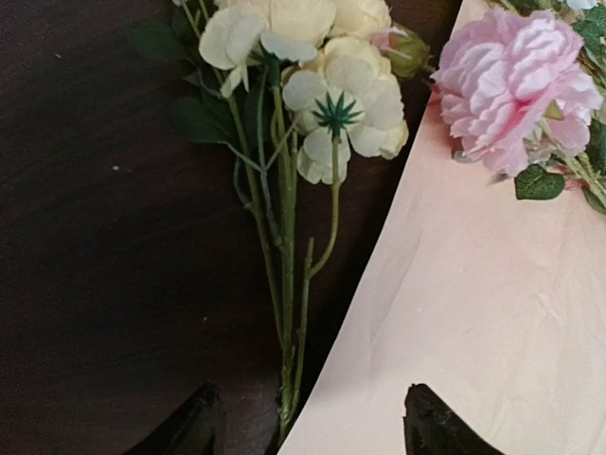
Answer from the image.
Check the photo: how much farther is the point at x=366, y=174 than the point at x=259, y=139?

Approximately 23 mm.

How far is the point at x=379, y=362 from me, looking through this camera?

Approximately 145 mm.

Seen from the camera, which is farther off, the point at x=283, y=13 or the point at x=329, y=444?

The point at x=329, y=444.

